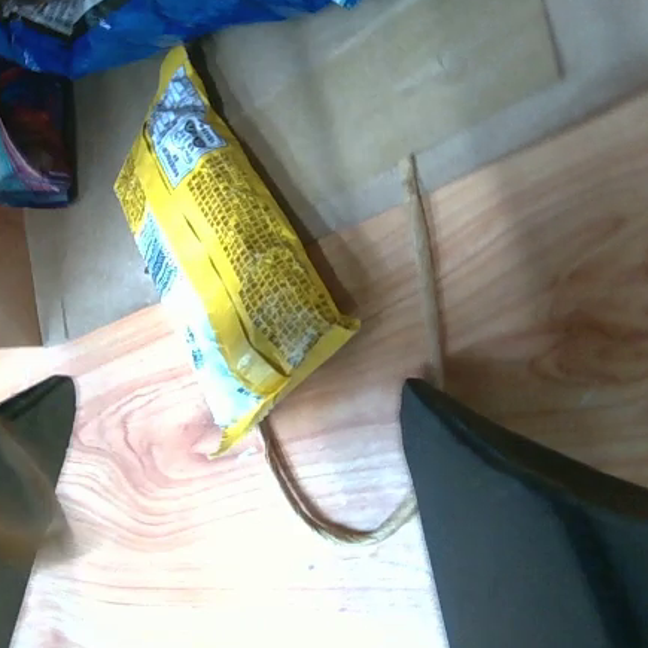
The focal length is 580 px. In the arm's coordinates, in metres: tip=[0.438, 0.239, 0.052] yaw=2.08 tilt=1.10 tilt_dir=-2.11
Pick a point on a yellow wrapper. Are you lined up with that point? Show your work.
Yellow wrapper: at (249, 301)
Going straight down, the gripper lands at: (273, 388)
Gap right in the picture ≈ -0.005 m
Gap up in the picture ≈ 0.024 m
Picture right, in the arm's axes = (cos(yaw), sin(yaw)) = (cos(2.08), sin(2.08)) = (-0.487, 0.873)
Picture up, in the arm's axes = (-sin(yaw), cos(yaw)) = (-0.873, -0.487)
Move = gap right * picture right + gap up * picture up = -0.005 * (-0.487, 0.873) + 0.024 * (-0.873, -0.487) = (-0.019, -0.016) m
New position = tip + move = (0.438, 0.239) + (-0.019, -0.016) = (0.419, 0.223) m
Distance to move = sqrt((-0.019)^2 + (-0.016)^2) = 0.025 m
Lined up (within 0.02 m)? 0.025 >= 0.02, so no
